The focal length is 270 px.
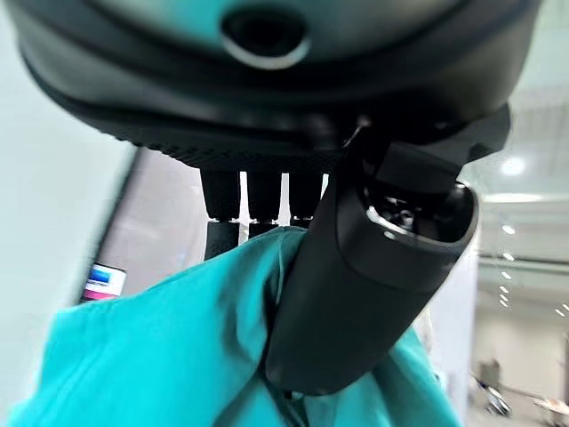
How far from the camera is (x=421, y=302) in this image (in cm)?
6.5

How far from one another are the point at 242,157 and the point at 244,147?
0.046 feet

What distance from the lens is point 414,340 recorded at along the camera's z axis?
9.1 cm

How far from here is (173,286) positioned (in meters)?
0.09

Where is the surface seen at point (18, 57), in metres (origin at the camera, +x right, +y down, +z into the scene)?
(-0.303, -0.180, 0.286)

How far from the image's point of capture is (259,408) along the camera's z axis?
0.268 ft

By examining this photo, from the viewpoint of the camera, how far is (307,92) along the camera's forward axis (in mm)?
52

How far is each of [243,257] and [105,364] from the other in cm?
5.4

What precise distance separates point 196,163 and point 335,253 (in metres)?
0.06

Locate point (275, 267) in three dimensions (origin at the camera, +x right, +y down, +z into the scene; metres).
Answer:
(-0.007, 0.014, 0.086)

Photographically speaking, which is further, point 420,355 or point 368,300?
point 420,355

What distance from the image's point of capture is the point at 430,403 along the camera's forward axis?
0.09 meters

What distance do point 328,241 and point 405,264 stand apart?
0.02 metres

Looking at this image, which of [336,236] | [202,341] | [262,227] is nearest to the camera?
[336,236]

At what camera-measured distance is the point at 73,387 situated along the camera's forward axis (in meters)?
0.08

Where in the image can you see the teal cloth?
(179, 357)

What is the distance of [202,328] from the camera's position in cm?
8.4

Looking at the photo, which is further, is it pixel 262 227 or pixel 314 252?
pixel 262 227
